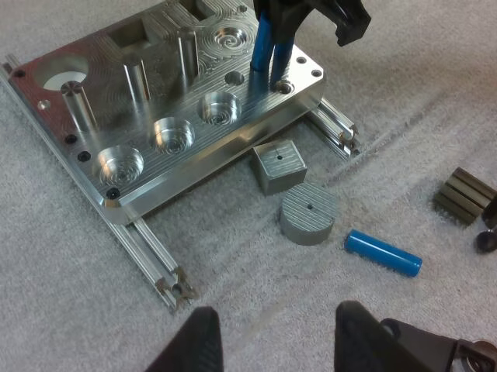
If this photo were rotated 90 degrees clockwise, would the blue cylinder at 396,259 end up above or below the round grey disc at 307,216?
Below

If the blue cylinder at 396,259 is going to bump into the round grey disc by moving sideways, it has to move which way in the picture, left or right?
Left

